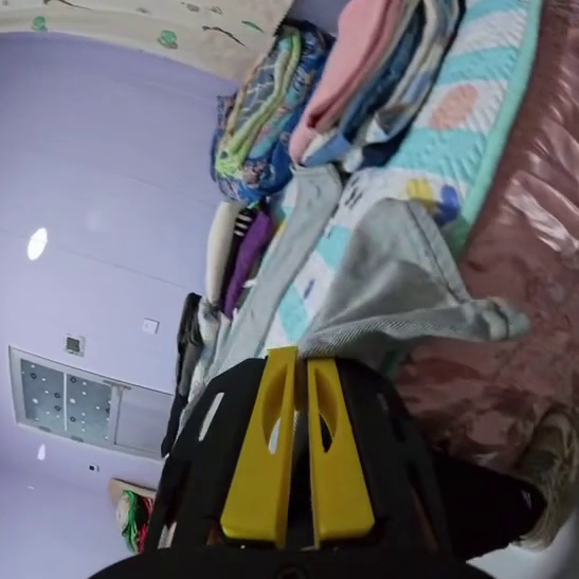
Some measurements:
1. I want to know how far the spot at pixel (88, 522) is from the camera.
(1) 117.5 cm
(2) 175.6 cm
2
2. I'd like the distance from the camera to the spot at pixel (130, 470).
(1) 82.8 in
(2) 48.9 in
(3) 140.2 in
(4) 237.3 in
1
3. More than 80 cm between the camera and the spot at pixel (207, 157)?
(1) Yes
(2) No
1
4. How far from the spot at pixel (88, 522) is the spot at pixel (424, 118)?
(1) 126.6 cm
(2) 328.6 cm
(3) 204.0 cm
2
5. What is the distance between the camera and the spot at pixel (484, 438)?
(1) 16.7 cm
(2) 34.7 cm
2
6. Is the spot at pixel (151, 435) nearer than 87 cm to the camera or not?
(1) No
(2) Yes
1
